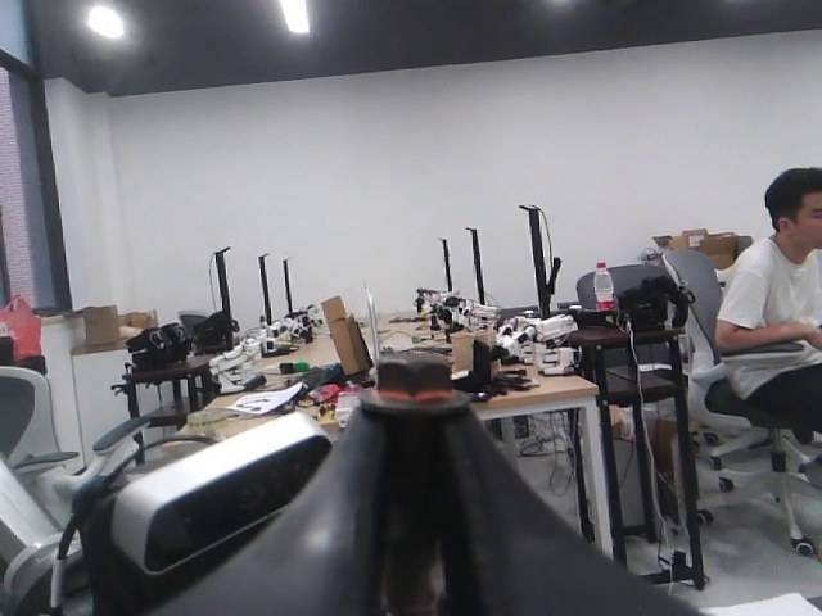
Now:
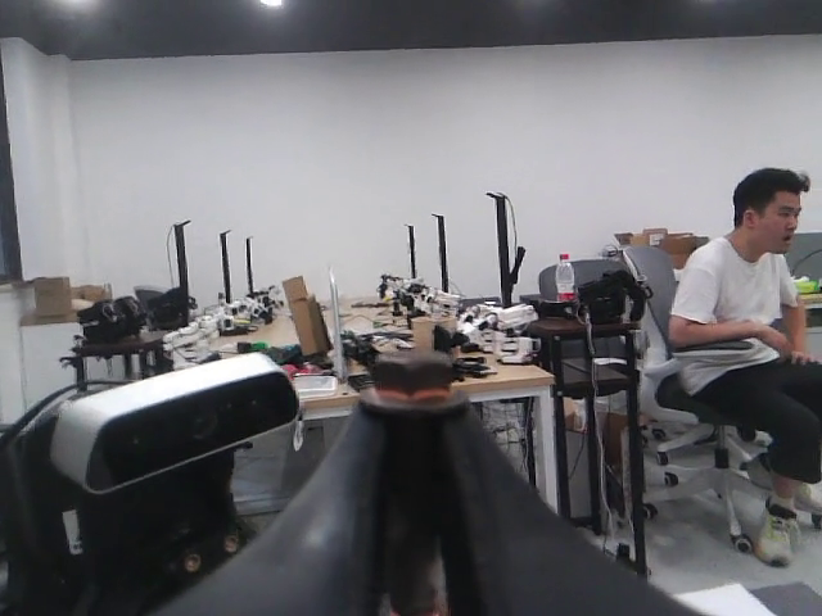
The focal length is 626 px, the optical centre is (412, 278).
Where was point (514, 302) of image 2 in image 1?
[553, 312]
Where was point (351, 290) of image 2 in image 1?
[388, 306]
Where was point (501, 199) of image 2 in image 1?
[534, 211]
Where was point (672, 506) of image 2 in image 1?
[728, 511]
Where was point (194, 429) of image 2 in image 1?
moved
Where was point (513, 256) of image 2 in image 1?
[549, 267]
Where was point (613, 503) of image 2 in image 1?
[666, 510]
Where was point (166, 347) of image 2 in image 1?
[212, 371]
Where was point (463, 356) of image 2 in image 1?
[503, 369]
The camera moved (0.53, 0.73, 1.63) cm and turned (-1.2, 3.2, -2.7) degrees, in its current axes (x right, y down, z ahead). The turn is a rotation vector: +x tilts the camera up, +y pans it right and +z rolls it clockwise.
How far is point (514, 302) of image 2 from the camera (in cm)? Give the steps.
Match in image 1: (553, 312)
Lens distortion: small
Without the rotation = (553, 312) rotated by (1.2, -3.2, 2.7) degrees = (515, 304)
Shift in y = 304 - 302 = 2 px, too small to triangulate
Estimated depth ≈ 210.5 cm
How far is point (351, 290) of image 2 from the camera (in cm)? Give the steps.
Match in image 1: (388, 306)
Lens distortion: small
Without the rotation = (388, 306) rotated by (1.2, -3.2, 2.7) degrees = (352, 291)
Shift in x = 352 - 351 = 1 px, too small to triangulate
Estimated depth ≈ 452.1 cm
